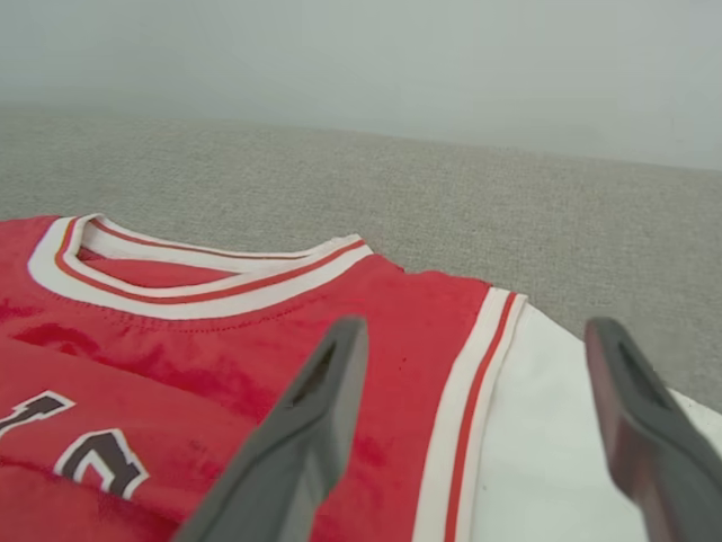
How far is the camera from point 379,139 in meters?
0.40

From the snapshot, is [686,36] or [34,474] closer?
[34,474]

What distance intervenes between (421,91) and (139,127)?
24.0 cm

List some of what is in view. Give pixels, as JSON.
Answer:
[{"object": "garment", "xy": [145, 352]}]

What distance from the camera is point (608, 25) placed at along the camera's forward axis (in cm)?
42.8

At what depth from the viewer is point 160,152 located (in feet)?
1.28

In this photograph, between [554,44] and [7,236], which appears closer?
[7,236]

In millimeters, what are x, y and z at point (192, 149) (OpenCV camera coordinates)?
(-108, -79, 392)

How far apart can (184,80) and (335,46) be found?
0.558 ft

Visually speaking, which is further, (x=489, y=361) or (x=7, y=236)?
(x=7, y=236)

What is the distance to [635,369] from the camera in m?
0.09

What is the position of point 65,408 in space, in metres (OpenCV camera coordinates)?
(-0.086, 0.041, 0.177)

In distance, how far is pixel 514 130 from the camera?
0.51 metres

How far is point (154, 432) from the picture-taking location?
0.17 meters

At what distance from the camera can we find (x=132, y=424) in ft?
0.56

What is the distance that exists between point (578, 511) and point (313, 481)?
5.17 inches

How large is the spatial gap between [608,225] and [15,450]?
0.27m

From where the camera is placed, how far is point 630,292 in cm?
24.4
